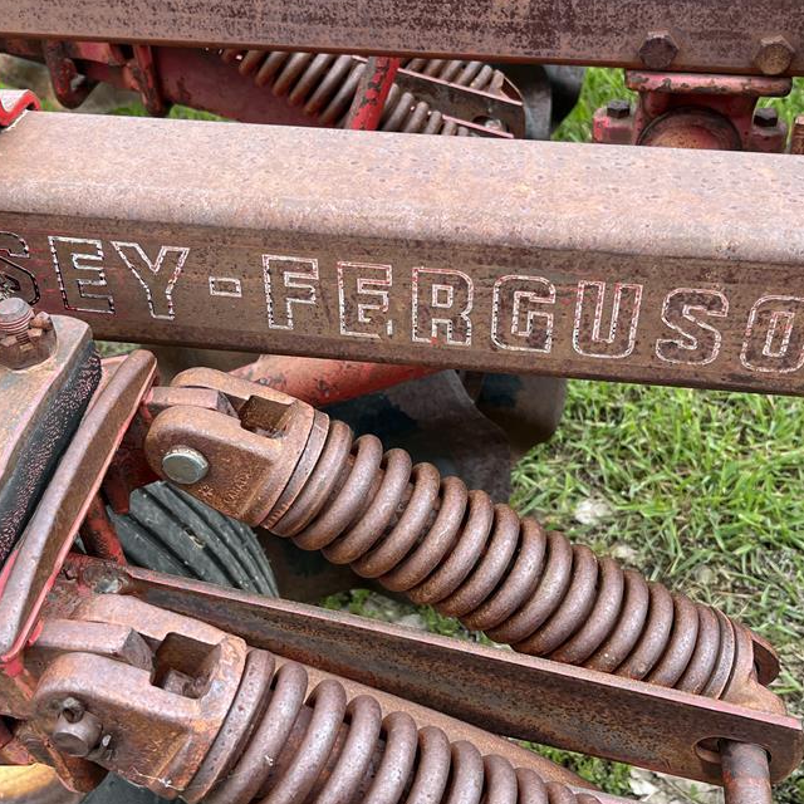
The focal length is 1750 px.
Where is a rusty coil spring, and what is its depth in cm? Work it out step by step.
Location: (505, 573)
Edge pixels: (307, 483), (763, 681)
Apparent size = √((763 − 307)² + (681 − 483)²) = 497 px
Real size ≈ 33.1 cm
Depth = focal length × real size / apparent size = 1750 × 33.1 / 497 = 116.5 cm
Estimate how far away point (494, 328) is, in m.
1.069
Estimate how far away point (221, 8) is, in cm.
134.2
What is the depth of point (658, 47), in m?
1.331
